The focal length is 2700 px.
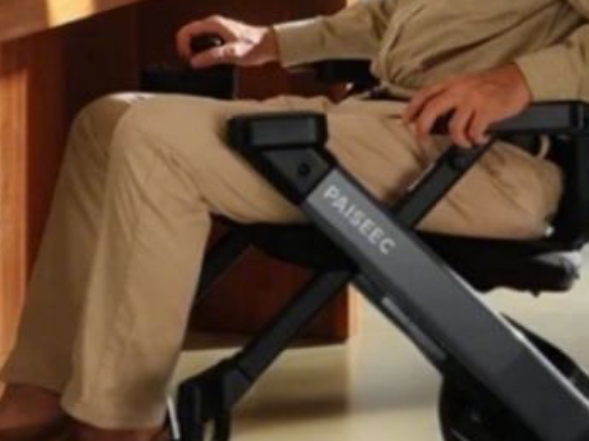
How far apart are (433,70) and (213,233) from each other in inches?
50.1

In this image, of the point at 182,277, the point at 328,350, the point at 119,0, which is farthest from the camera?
the point at 328,350

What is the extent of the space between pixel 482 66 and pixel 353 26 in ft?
1.31

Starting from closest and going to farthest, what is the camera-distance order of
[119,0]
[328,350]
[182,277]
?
[182,277] → [119,0] → [328,350]

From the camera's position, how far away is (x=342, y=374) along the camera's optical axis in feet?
15.0

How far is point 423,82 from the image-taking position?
138 inches

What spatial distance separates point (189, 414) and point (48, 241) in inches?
13.8

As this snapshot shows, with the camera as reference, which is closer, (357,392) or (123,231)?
(123,231)

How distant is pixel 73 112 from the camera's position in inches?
190

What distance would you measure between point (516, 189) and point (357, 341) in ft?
5.08

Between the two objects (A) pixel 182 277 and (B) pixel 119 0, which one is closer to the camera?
(A) pixel 182 277

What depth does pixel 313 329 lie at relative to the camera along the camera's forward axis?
4856mm

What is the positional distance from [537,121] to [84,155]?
1.95 ft

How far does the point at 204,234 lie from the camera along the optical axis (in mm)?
3252

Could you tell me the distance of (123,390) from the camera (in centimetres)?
325

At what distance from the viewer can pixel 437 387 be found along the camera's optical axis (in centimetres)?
446

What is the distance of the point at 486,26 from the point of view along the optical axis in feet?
11.3

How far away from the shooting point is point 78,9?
3673 millimetres

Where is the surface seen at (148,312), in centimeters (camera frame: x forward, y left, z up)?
(322, 17, -11)

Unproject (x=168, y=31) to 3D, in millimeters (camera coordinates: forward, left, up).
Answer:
(4921, 228, 345)

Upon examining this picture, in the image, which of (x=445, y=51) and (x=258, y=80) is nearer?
(x=445, y=51)

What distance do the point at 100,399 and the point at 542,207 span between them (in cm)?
59

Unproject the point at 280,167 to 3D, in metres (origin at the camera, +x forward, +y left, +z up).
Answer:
(3.18, 0.02, 0.06)
